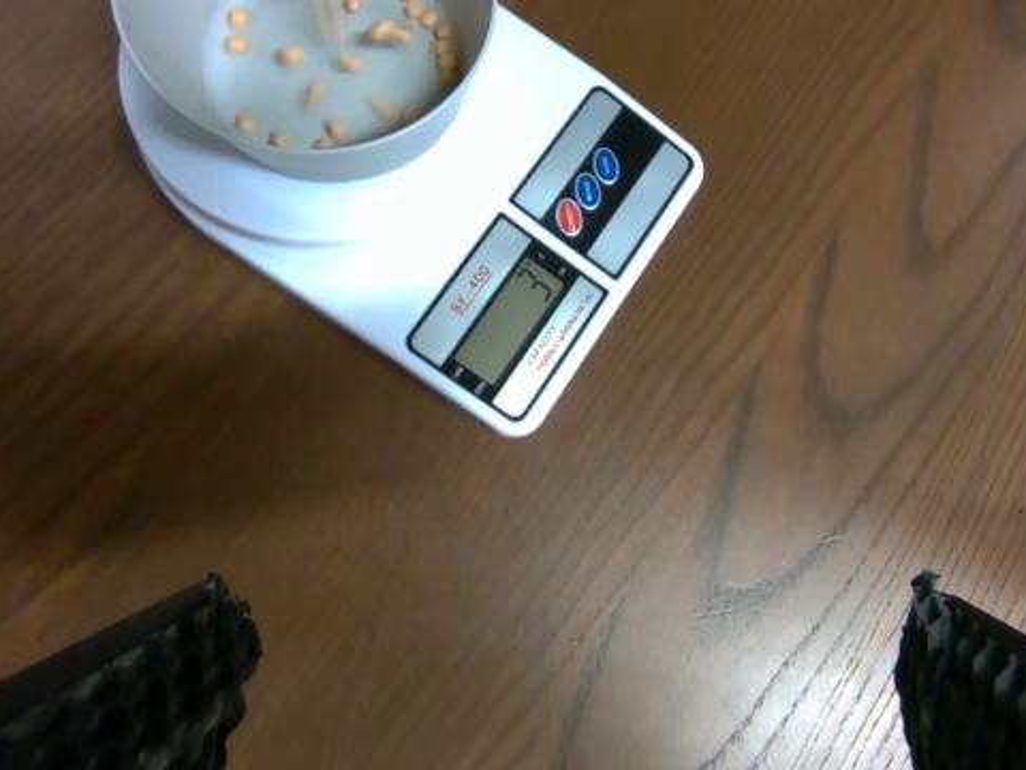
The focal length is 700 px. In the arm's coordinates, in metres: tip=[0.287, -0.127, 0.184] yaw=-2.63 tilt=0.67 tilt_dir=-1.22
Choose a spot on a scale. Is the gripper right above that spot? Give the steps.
Scale: pixel (471, 257)
Going straight down, the gripper lands at: (519, 566)
Error right in the picture ≈ -0.023 m
Error up in the picture ≈ 0.121 m
Picture right, in the arm's axes = (cos(yaw), sin(yaw)) = (cos(-2.63), sin(-2.63)) = (-0.872, -0.490)
Picture up, in the arm's axes = (-sin(yaw), cos(yaw)) = (0.490, -0.872)
Move = error right × picture right + error up × picture up = -0.023 × (-0.872, -0.490) + 0.121 × (0.490, -0.872) = (0.079, -0.094) m
New position = tip + move = (0.287, -0.127) + (0.079, -0.094) = (0.366, -0.221) m
Length of the move = √(0.079² + (-0.094)²) = 0.123 m
Lined up (within 0.02 m)? 0.123 ≥ 0.02, so no
